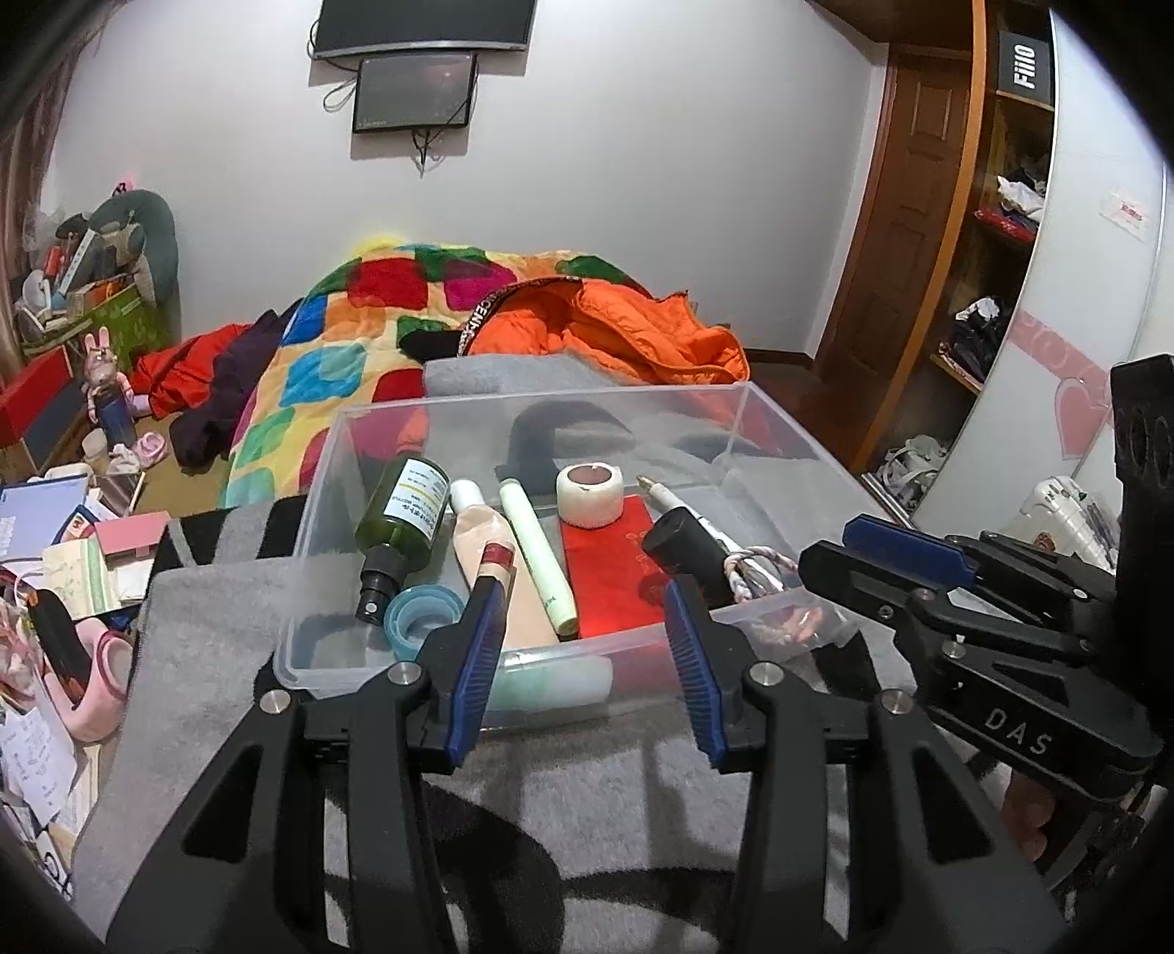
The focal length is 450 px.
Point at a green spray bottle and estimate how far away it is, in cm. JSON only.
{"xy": [400, 514], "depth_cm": 20.4}
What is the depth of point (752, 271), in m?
1.932
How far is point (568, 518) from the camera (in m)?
0.260
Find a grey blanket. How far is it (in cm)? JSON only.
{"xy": [587, 807], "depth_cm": 14.0}
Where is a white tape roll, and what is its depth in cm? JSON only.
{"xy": [591, 495], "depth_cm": 25.0}
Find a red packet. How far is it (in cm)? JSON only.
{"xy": [608, 565], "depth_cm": 22.7}
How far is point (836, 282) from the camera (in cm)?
203.4
